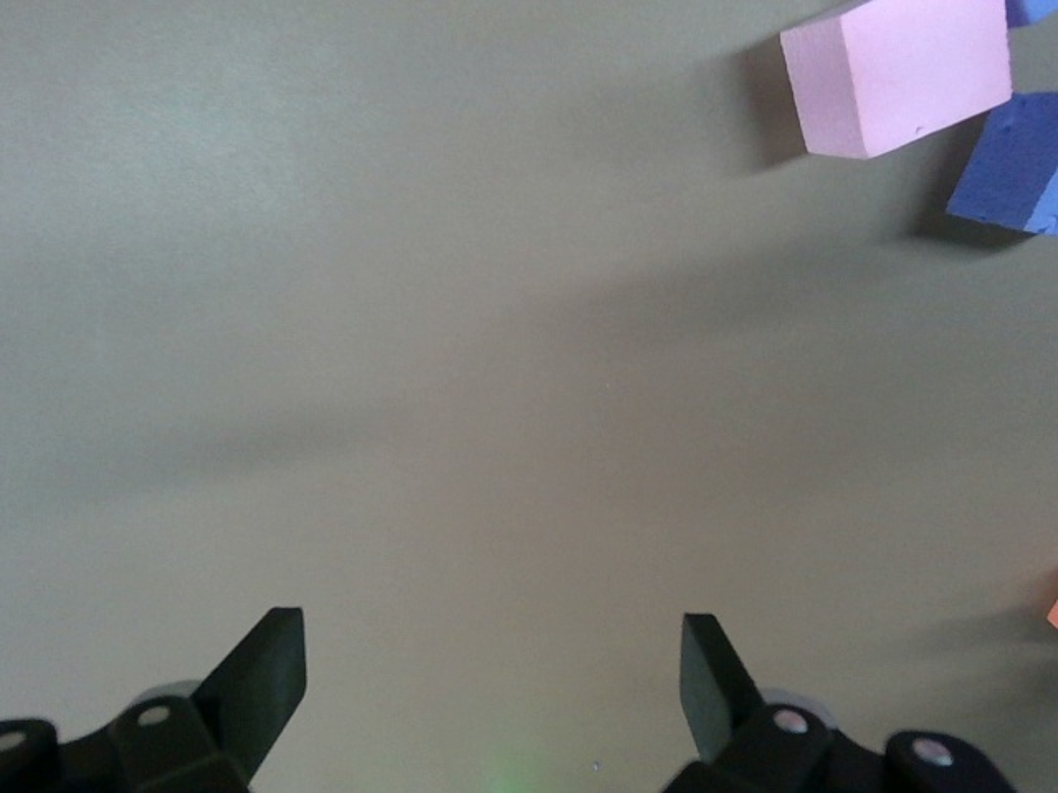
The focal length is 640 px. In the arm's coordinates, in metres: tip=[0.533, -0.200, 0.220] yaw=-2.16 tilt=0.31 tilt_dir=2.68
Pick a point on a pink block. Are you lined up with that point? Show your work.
Pink block: at (886, 73)
Where the gripper would land: (499, 361)
Offset right in the image ≈ 0.168 m
Offset up in the image ≈ 0.145 m
Image right, in the arm's axes = (cos(yaw), sin(yaw)) = (cos(-2.16), sin(-2.16)) = (-0.556, -0.831)
Image up, in the arm's axes = (-sin(yaw), cos(yaw)) = (0.831, -0.556)
Move = offset right · image right + offset up · image up = 0.168 · (-0.556, -0.831) + 0.145 · (0.831, -0.556) = (0.027, -0.220) m
New position = tip + move = (0.533, -0.200) + (0.027, -0.220) = (0.560, -0.420) m
Length of the move = √(0.027² + (-0.220)²) = 0.222 m
Lined up (within 0.02 m)? 0.222 ≥ 0.02, so no
